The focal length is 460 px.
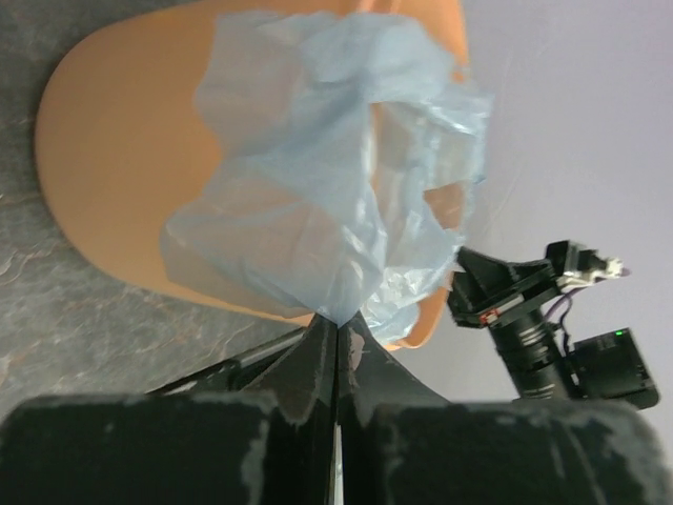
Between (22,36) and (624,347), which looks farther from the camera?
(624,347)

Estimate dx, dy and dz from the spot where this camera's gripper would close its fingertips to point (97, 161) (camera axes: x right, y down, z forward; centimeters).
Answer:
(-14.4, -7.4, 12.4)

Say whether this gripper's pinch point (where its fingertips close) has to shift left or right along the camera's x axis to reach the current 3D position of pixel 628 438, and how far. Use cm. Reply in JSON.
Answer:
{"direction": "right", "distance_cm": 2.0}

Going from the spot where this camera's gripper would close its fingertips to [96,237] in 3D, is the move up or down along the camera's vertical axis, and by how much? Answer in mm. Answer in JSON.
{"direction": "up", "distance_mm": 29}

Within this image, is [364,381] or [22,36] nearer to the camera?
[364,381]

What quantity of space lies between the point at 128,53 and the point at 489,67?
25.75 inches

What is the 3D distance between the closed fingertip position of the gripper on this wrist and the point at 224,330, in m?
0.383

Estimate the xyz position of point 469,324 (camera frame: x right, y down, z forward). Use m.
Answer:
(0.130, 0.070, 0.442)

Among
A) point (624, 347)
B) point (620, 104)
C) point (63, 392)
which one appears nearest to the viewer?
point (63, 392)

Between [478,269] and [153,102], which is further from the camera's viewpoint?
[478,269]

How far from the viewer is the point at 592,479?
0.029 meters

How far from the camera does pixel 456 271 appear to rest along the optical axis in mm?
445

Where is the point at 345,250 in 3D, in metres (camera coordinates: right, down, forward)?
(0.003, 0.000, 0.129)

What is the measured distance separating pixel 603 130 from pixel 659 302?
278 mm

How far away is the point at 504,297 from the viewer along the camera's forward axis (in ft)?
1.409

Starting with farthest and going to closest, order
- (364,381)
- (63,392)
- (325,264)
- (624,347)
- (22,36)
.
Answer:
(624,347), (63,392), (22,36), (325,264), (364,381)

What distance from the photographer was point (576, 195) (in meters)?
0.720

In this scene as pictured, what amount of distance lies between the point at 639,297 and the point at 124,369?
0.720 metres

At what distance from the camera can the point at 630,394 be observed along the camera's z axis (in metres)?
0.403

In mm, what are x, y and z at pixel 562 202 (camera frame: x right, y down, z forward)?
(366, -81, 729)

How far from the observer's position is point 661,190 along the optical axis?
673 millimetres

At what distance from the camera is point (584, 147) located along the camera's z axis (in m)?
0.712

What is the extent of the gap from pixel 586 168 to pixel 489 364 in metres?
0.361

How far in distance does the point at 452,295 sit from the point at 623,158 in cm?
44.7

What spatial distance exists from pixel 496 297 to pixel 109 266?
33.6 cm

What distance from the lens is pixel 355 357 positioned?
0.317 feet

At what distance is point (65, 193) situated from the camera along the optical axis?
29.2 cm
